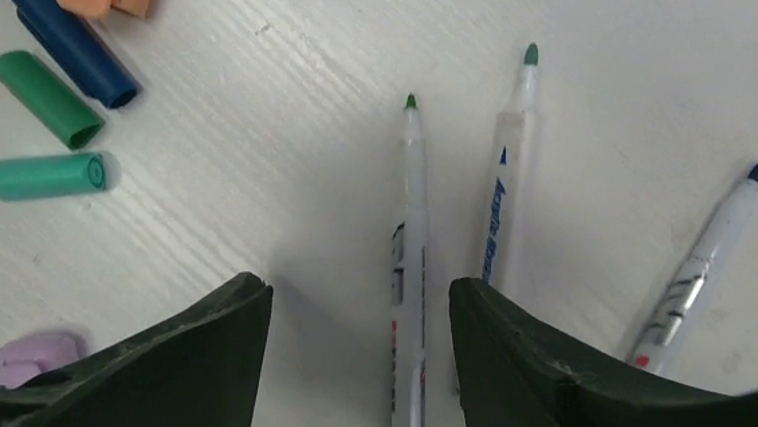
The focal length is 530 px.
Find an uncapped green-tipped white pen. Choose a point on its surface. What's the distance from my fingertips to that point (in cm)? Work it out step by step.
Where the fingertips would meet: pixel (358, 286), depth ≈ 14.9 cm
Uncapped green-tipped white pen: pixel (407, 305), depth ≈ 16.4 cm
Ahead = object depth - fingertip depth = 16.4 - 14.9 = 1.5 cm
Right of the fingertips ≈ 1.5 cm
Down from the fingertips ≈ 0.8 cm
Straight-line distance = √(ahead² + right² + down²) = √(1.5² + 1.5² + 0.8²) = 2.3 cm
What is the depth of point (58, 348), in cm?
15.9
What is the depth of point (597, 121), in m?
0.16
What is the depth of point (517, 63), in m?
0.15
